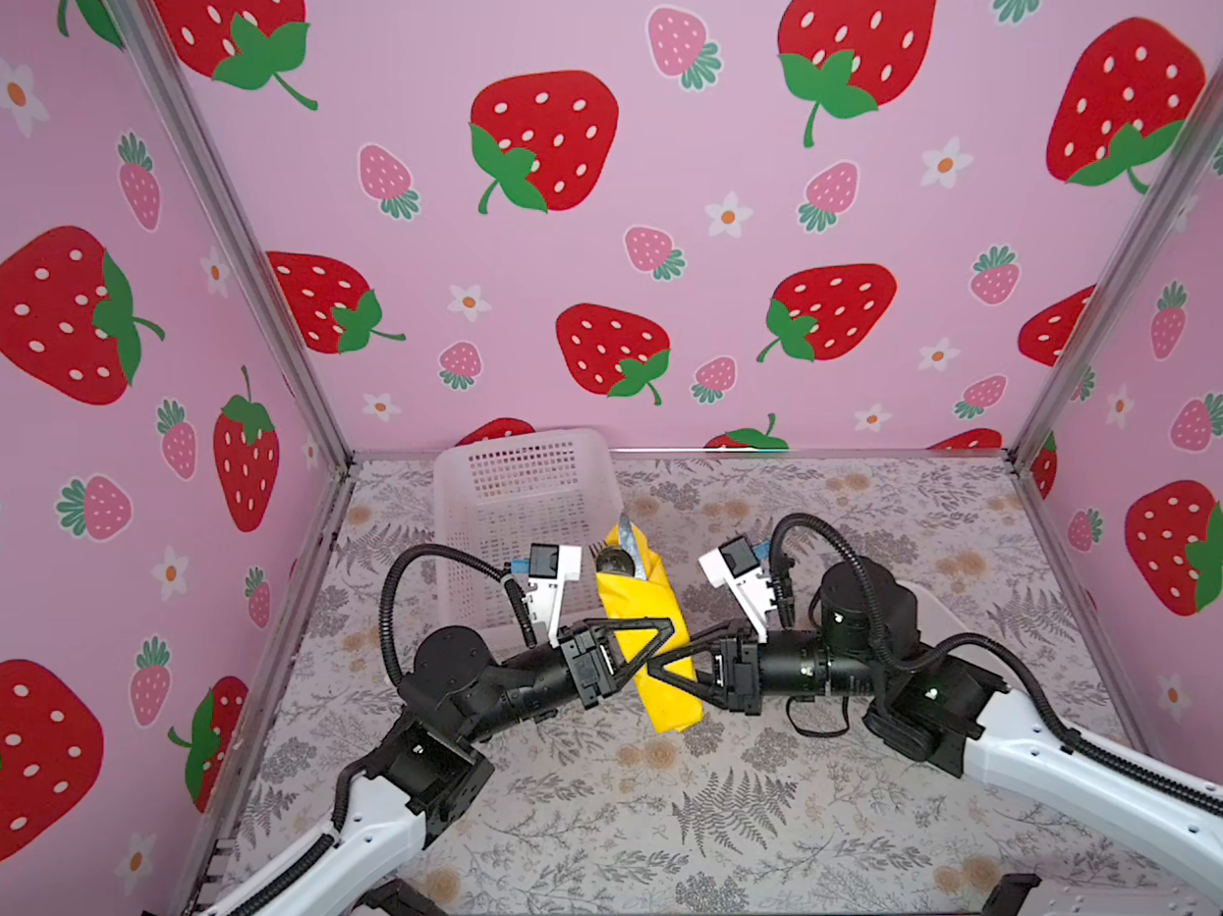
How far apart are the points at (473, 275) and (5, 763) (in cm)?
76.2
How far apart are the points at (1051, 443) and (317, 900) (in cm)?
123.8
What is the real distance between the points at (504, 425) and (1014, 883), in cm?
94.6
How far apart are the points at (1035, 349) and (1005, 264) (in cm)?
16.9
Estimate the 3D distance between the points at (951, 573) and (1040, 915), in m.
0.546
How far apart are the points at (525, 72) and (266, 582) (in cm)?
77.0
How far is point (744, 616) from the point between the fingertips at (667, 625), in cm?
8.2
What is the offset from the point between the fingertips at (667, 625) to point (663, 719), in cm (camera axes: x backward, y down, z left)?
0.6, 8.5, 0.4
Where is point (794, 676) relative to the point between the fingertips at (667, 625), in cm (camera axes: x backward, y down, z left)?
6.0, 3.4, -10.5
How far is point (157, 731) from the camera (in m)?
0.816
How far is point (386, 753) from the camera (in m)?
0.578
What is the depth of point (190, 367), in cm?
79.1
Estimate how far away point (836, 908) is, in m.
0.794
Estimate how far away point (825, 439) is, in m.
1.275
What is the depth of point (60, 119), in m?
0.678
